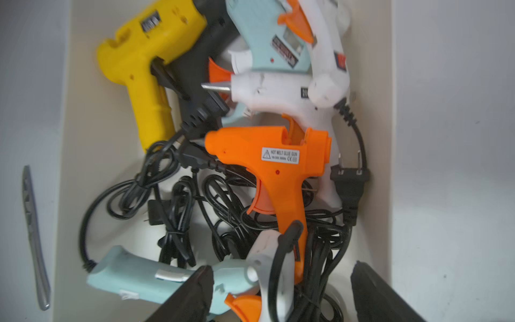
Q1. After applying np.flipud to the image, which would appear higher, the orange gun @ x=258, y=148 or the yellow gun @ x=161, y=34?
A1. the orange gun

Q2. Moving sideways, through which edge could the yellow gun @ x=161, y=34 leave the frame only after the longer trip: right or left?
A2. right

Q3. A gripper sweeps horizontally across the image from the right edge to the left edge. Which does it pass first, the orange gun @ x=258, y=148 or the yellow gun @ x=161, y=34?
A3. the orange gun

